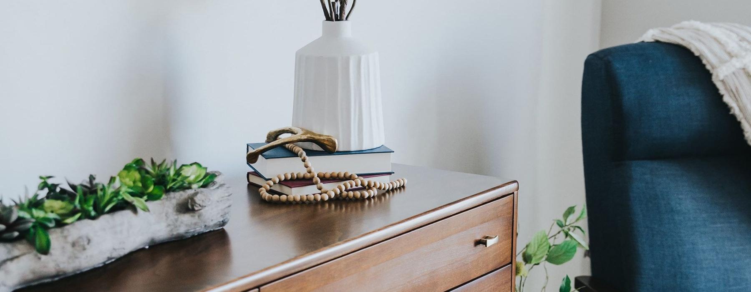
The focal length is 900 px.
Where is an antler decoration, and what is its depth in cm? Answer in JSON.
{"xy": [293, 138], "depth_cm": 146.5}
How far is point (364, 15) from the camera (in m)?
1.831
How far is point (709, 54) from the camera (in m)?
1.813
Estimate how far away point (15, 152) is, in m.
1.329
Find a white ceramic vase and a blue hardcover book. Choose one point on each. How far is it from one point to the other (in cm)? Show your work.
White ceramic vase: at (338, 90), depth ~ 148.4 cm
Blue hardcover book: at (321, 160), depth ~ 145.9 cm
Difference across the image ~ 11.9 cm
Depth difference = 148.4 - 145.9 = 2.5 cm
Distance = sqrt(difference across the image**2 + depth difference**2) = sqrt(11.9**2 + 2.5**2) = 12.2 cm
